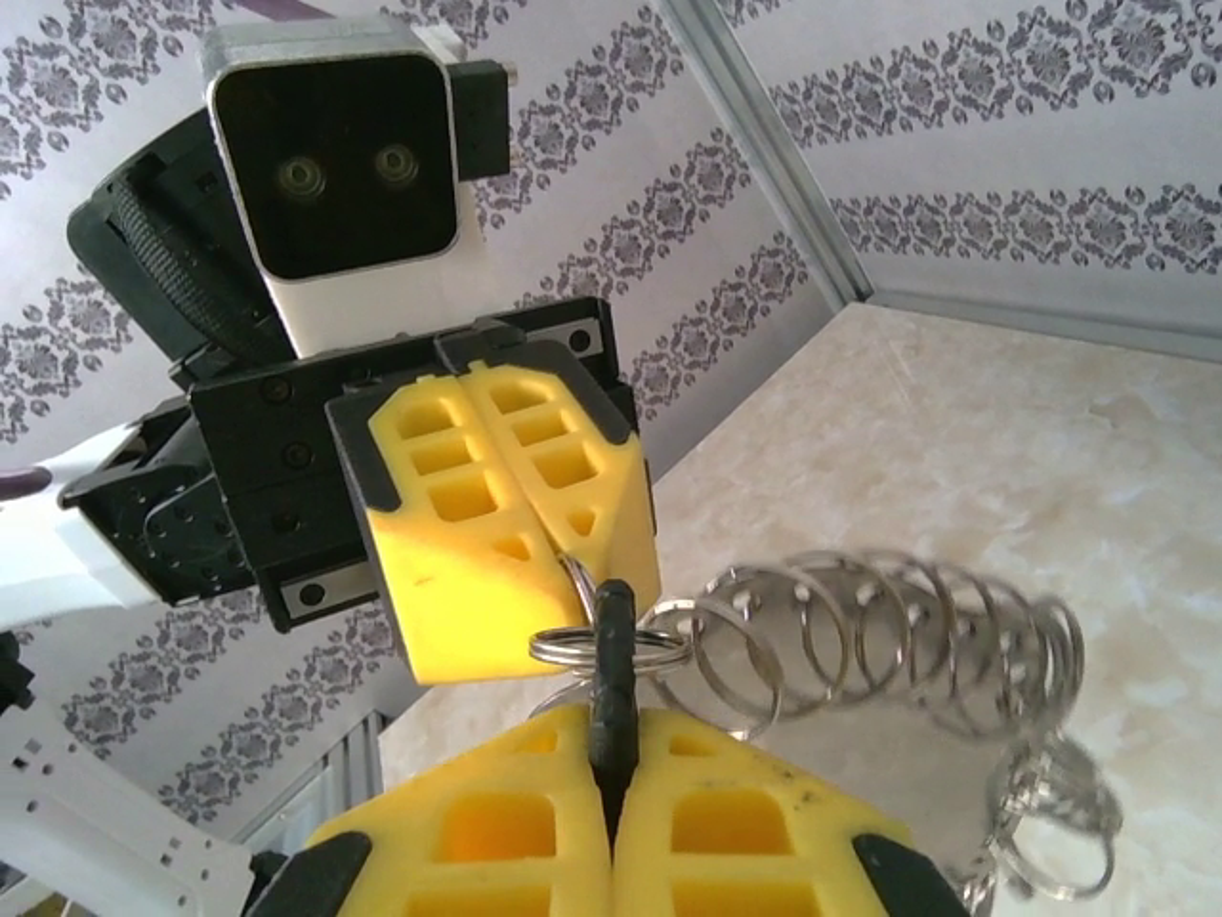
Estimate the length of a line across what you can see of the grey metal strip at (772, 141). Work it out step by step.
True span ≈ 4.5 cm
Edges: (749, 156), (788, 133)
Span in the image = √((788 − 749)² + (156 − 133)²) = 45 px
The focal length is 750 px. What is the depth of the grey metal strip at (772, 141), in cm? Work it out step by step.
Depth = focal length × true span ÷ span in the image = 750 × 4.5 ÷ 45 = 75.0 cm
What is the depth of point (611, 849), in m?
0.064
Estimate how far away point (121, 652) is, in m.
0.733
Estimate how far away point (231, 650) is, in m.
0.768
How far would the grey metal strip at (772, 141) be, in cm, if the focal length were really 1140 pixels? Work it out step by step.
Depth = focal length × true span ÷ span in the image = 1140 × 4.5 ÷ 45 = 114.0 cm
